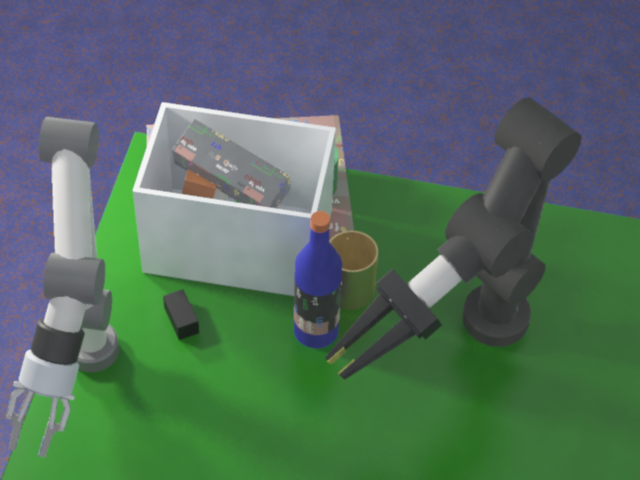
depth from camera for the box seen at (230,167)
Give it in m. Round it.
2.4 m
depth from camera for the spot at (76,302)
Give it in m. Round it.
2.0 m
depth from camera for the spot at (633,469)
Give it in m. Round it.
2.4 m
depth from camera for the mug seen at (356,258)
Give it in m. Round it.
2.6 m
